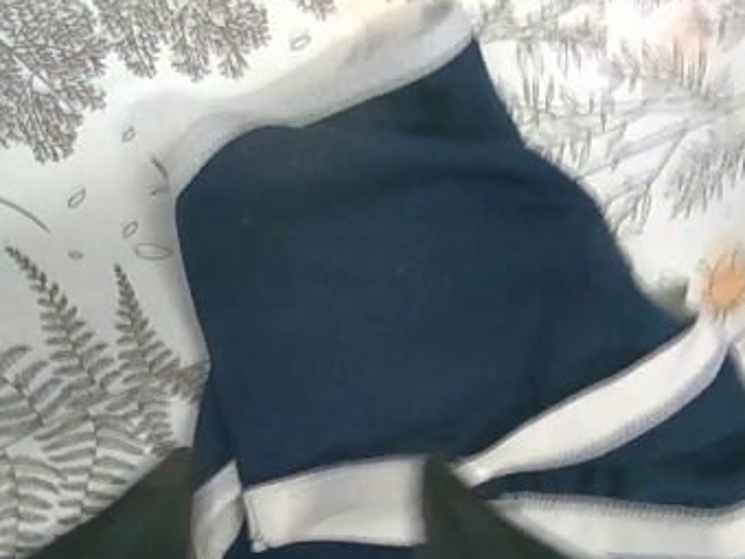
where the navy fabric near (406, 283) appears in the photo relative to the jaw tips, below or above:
above
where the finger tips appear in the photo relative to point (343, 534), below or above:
above
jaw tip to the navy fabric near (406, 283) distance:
8.3 centimetres
